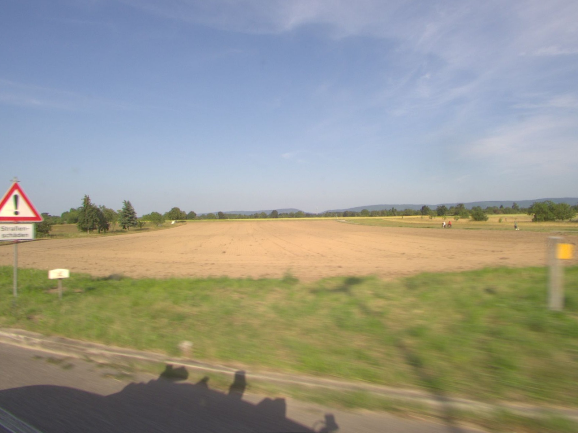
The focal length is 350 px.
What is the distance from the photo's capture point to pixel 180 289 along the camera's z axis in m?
7.47

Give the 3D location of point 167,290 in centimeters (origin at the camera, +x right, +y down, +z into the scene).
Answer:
(-248, 146, 726)

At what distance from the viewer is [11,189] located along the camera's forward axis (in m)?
6.81

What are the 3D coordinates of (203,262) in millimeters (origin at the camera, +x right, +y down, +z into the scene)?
(-4354, 2247, 18071)

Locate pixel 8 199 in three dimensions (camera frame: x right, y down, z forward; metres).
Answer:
(-5.26, -0.30, 6.75)

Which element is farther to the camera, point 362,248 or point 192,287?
point 362,248

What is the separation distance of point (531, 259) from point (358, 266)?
8.88 meters

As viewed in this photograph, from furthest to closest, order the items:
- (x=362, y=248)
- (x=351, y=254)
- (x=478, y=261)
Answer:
(x=362, y=248) > (x=351, y=254) > (x=478, y=261)

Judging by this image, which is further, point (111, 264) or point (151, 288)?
point (111, 264)

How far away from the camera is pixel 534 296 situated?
5.49 meters

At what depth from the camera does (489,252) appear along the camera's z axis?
21033 millimetres

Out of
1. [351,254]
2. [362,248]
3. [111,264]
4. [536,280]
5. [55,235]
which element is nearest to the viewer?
[536,280]

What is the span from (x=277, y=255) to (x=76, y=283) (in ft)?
43.8

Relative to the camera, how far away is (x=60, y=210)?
7.13m

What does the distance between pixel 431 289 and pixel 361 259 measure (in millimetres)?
12047

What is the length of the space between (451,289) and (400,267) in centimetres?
775

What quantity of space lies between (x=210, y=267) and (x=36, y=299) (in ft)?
26.6

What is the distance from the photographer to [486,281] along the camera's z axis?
7342 mm

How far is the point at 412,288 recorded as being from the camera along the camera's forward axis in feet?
21.3

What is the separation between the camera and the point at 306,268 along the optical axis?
13.7 m

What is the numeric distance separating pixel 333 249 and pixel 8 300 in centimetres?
2120

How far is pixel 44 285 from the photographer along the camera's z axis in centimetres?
767

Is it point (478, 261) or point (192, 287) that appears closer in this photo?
point (192, 287)
